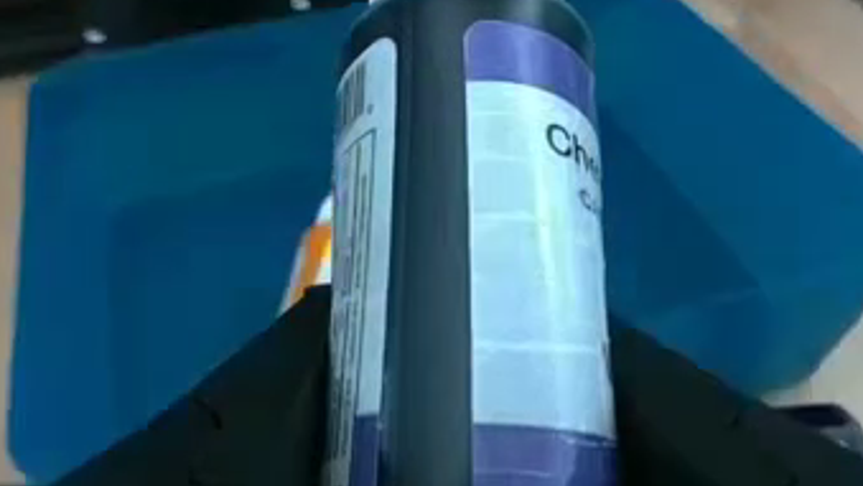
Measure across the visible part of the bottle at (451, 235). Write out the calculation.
Actual size ≈ 2.9 cm
Opposite edges: (333, 234), (600, 237)
Size in pixels = √((600 - 333)² + (237 - 234)²) = 267 px
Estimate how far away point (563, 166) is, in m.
0.089
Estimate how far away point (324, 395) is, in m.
0.086
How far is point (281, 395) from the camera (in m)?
0.074
